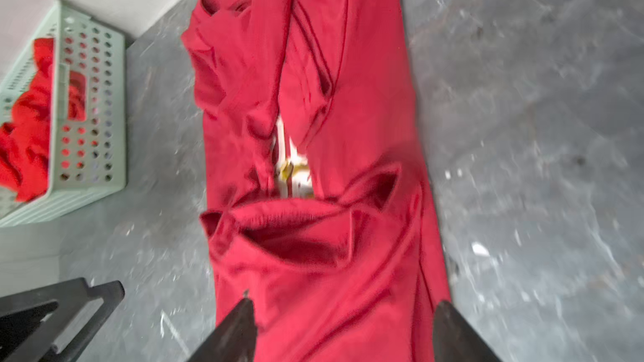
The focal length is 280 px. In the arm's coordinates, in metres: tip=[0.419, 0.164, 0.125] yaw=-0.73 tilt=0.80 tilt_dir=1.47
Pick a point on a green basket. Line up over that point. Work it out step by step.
Green basket: at (89, 144)
Where the gripper would land: (427, 254)
Error right in the picture: about -0.426 m
Error up in the picture: about 0.103 m
Picture right, in the arm's axes = (cos(yaw), sin(yaw)) = (cos(-0.73), sin(-0.73)) = (0.745, -0.667)
Picture up, in the arm's axes = (-sin(yaw), cos(yaw)) = (0.667, 0.745)
Move = error right * picture right + error up * picture up = -0.426 * (0.745, -0.667) + 0.103 * (0.667, 0.745) = (-0.249, 0.361) m
New position = tip + move = (0.419, 0.164) + (-0.249, 0.361) = (0.170, 0.525) m
Length of the move = sqrt((-0.249)^2 + 0.361^2) = 0.439 m
Already lined up (within 0.02 m)? 0.439 >= 0.02, so no
